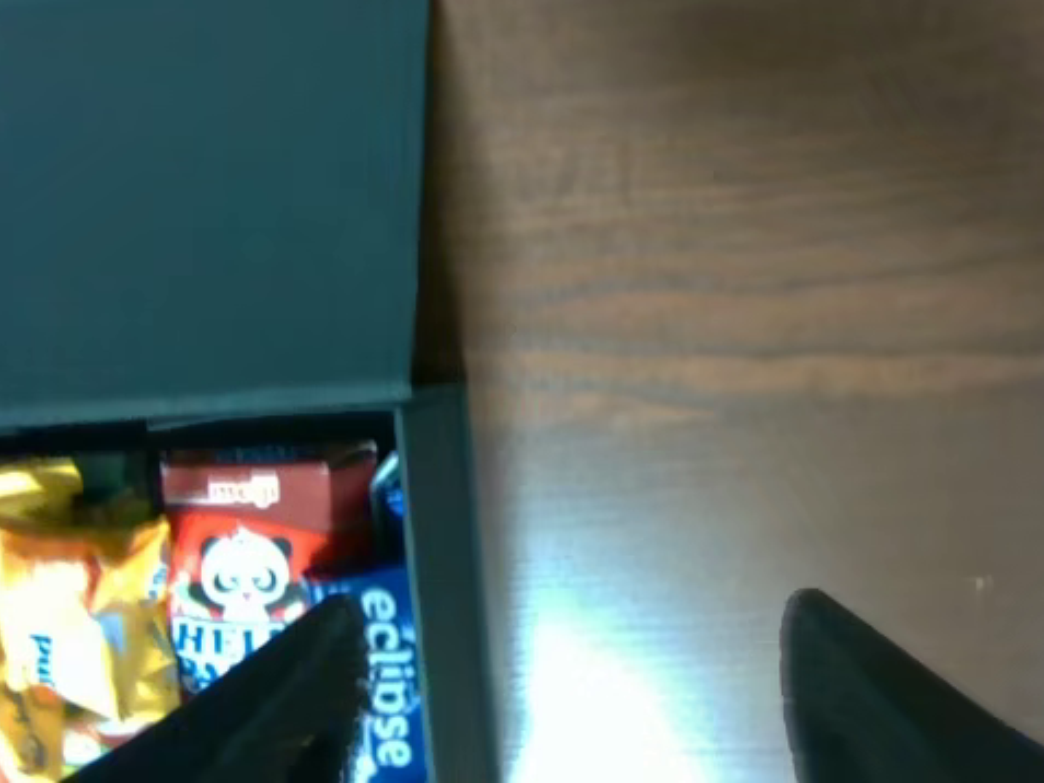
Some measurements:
Input: is the panda over 2 cm wide
Output: yes
